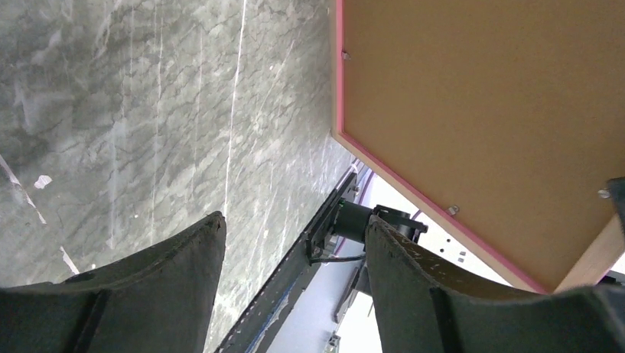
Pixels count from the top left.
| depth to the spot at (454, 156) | 30.2cm |
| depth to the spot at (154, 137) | 20.6cm |
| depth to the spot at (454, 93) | 27.4cm |
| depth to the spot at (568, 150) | 22.0cm |
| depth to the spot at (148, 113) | 19.7cm |
